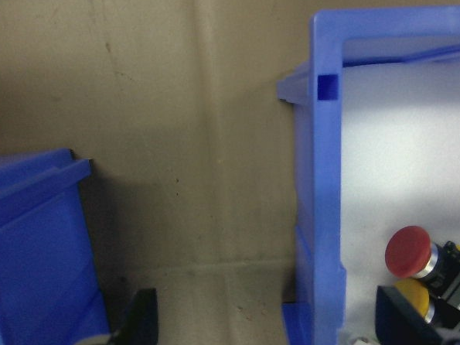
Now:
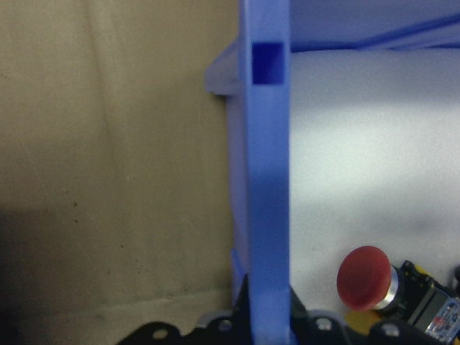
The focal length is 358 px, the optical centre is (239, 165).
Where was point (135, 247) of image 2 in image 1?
[221, 217]
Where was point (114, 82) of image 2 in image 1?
[213, 83]
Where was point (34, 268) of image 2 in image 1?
[143, 230]
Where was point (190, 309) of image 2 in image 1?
[263, 272]
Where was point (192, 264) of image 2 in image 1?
[266, 235]
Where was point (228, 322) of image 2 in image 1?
on the gripper
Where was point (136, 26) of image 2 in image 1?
[232, 39]
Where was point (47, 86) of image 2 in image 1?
[161, 86]
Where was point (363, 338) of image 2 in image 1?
on the gripper
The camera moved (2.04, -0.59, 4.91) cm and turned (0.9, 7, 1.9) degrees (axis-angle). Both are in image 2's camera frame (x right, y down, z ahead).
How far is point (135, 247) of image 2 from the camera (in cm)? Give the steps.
Same point in image 1: (221, 217)
Lens distortion: small
Corrected for the turn = (221, 217) rotated by (-0.9, -7, -1.9) degrees = (178, 225)
Disparity in x = 178 - 135 = 43 px
Pixels from centre = 178 - 239 = -61 px
Depth = (focal length * move right - pixels from centre * move ahead) / disparity = (358 * 2.04 - (-61) * 4.91) / 43 = (730.32 - (-299.51)) / 43 = 1029.83 / 43 = 23.9 cm
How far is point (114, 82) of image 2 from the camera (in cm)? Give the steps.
Same point in image 1: (213, 83)
Lens distortion: small
Corrected for the turn = (213, 83) rotated by (-0.9, -7, -1.9) degrees = (166, 89)
Disparity in x = 166 - 114 = 52 px
Pixels from centre = 166 - 239 = -73 px
Depth = (focal length * move right - pixels from centre * move ahead) / disparity = (358 * 2.04 - (-73) * 4.91) / 52 = (730.32 - (-358.43)) / 52 = 1088.75 / 52 = 20.9 cm
